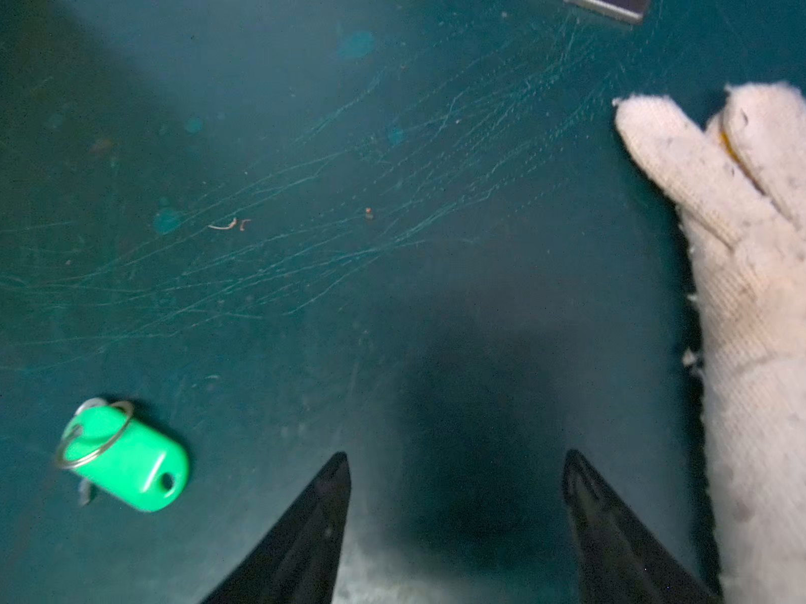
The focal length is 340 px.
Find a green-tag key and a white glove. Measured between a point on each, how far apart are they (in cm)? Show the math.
Green-tag key: pixel (125, 459), depth ≈ 12.5 cm
White glove: pixel (803, 313), depth ≈ 11.7 cm
Gap in the image plane ≈ 24.8 cm
Depth gap = 12.5 - 11.7 = 0.8 cm
Distance = √(gap in the image plane² + depth gap²) = √(24.8² + 0.8²) = 24.8 cm
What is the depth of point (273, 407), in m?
0.132
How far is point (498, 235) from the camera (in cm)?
14.7
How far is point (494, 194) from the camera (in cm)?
15.2
